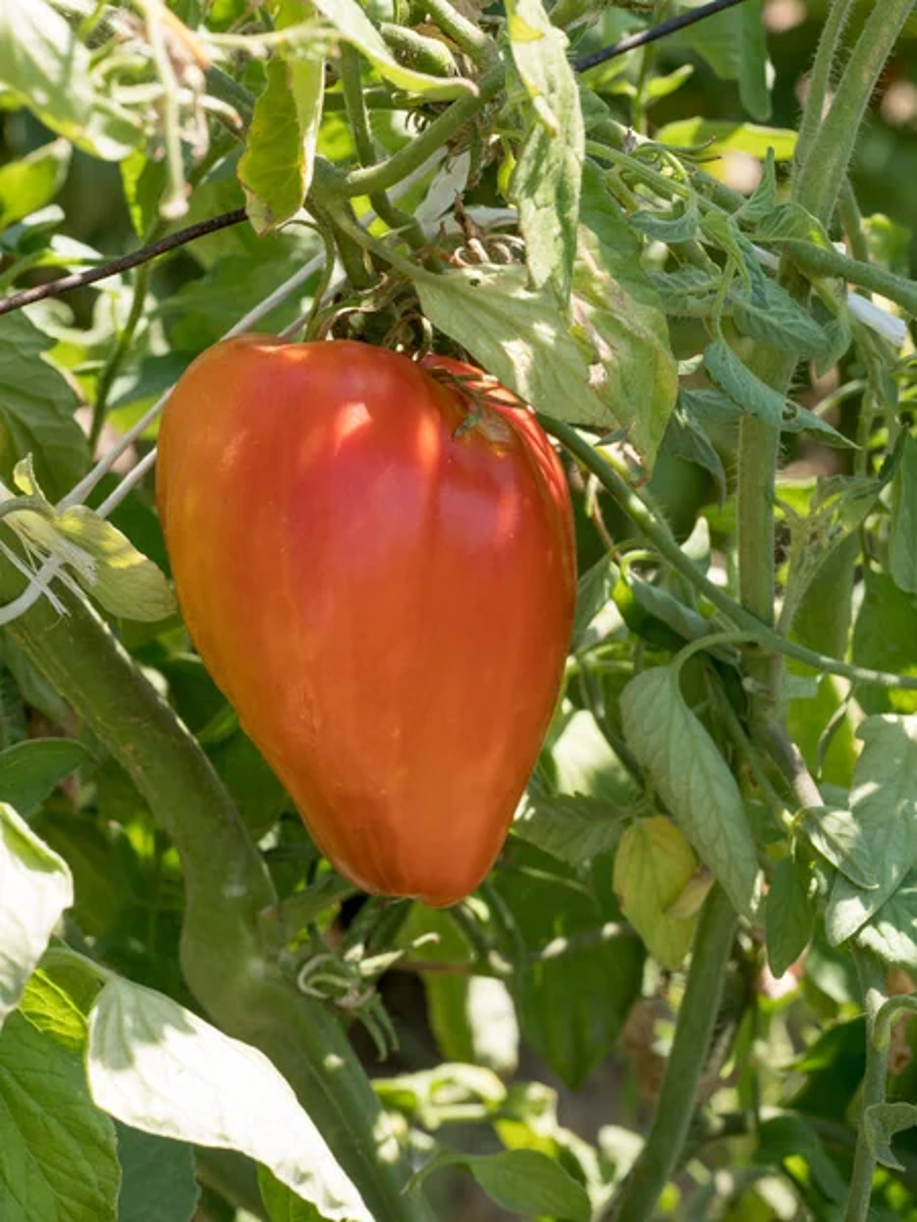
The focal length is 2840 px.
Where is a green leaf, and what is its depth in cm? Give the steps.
Pixel: (573, 978)
Endpoints: (536, 850), (589, 1072)
Apparent span = sqrt((589 - 536)^2 + (1072 - 850)^2) = 228 px
Real span: about 6.2 cm
Depth = focal length * real span / apparent span = 2840 * 6.2 / 228 = 77.2 cm
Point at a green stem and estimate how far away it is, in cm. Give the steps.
Pixel: (369, 149)
Endpoints: (341, 47), (414, 249)
Apparent span = sqrt((414 - 341)^2 + (249 - 47)^2) = 215 px
Real span: about 4.0 cm
Depth = focal length * real span / apparent span = 2840 * 4.0 / 215 = 52.8 cm
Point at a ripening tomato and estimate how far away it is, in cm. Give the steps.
Pixel: (373, 593)
Endpoints: (292, 345), (467, 891)
Apparent span = sqrt((467 - 292)^2 + (891 - 345)^2) = 573 px
Real span: about 11.2 cm
Depth = focal length * real span / apparent span = 2840 * 11.2 / 573 = 55.5 cm
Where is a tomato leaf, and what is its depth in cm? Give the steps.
Pixel: (691, 779)
Endpoints: (638, 675), (752, 907)
Apparent span = sqrt((752 - 638)^2 + (907 - 675)^2) = 258 px
Real span: about 5.3 cm
Depth = focal length * real span / apparent span = 2840 * 5.3 / 258 = 58.3 cm
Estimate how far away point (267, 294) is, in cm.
74.7
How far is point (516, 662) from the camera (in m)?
0.561
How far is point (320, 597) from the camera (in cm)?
54.4
